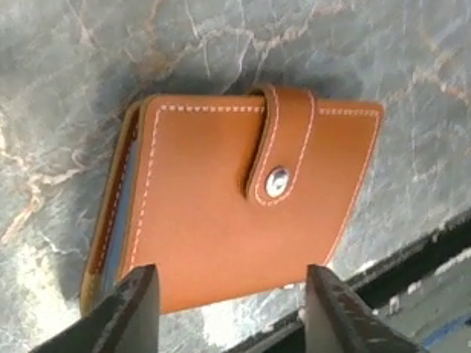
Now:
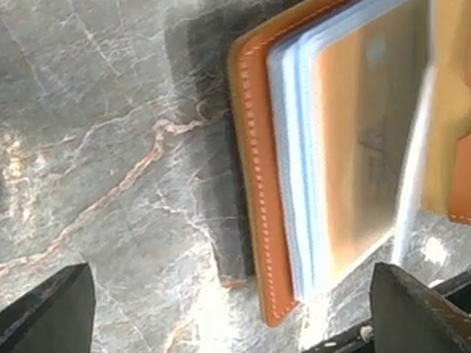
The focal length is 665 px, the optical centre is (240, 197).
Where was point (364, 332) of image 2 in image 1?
[301, 315]
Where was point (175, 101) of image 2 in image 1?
[46, 155]
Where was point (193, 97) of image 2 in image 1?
[66, 148]
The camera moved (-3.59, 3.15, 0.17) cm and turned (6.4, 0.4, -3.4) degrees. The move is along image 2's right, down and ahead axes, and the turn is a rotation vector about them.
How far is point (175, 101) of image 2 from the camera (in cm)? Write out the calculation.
In image 1: (46, 155)
Lens distortion: small
With the camera's turn undone = (46, 155) rotated by (-6.4, -0.4, 3.4) degrees = (42, 218)
Parallax in x = 42 − 175 = -133 px
Pixels from centre = 42 − 240 = -198 px
Depth = (focal length × move right − pixels from centre × move ahead) ÷ parallax = (665 × (-3.59) − (-198) × 0.17) ÷ (-133) = (-2387.35 − (-33.66)) ÷ (-133) = -2353.69 ÷ (-133) = 17.7 cm
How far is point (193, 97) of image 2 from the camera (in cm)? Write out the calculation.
In image 1: (66, 148)
Lens distortion: small
With the camera's turn undone = (66, 148) rotated by (-6.4, -0.4, 3.4) degrees = (63, 212)
Parallax in x = 63 − 193 = -130 px
Pixels from centre = 63 − 240 = -177 px
Depth = (focal length × move right − pixels from centre × move ahead) ÷ parallax = (665 × (-3.59) − (-177) × 0.17) ÷ (-130) = (-2387.35 − (-30.09)) ÷ (-130) = -2357.26 ÷ (-130) = 18.1 cm
